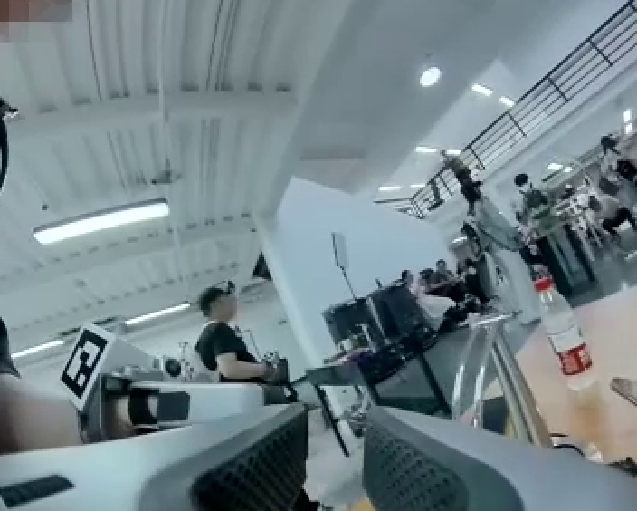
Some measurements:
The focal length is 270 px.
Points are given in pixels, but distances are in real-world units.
distance from the spot at [230, 58] to the spot at [250, 133]	0.76 meters.
3D distance between the spot at [585, 234] and the spot at [426, 435]	5.25 meters.
closest between the spot at [250, 133] and the spot at [165, 176]	The spot at [165, 176].
closer to viewer the spot at [587, 368] vs the spot at [408, 419]	The spot at [408, 419].
